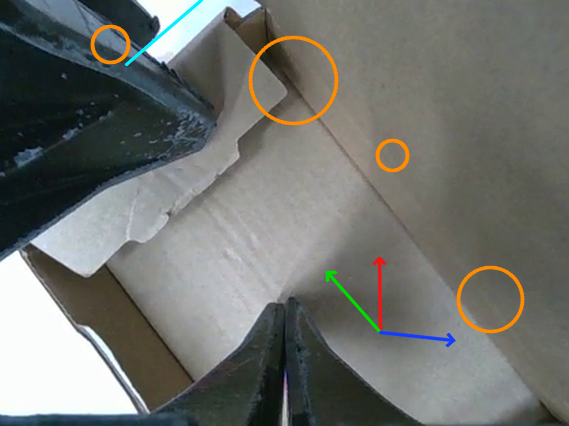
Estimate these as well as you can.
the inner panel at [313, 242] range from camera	0.150 meters
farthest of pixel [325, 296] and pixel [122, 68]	Pixel [325, 296]
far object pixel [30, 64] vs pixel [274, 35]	Pixel [274, 35]
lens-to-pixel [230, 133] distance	0.136 meters
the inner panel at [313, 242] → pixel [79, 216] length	0.062 meters
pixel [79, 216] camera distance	0.137 meters
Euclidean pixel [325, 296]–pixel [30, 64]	0.100 meters
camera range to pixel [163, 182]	0.141 meters
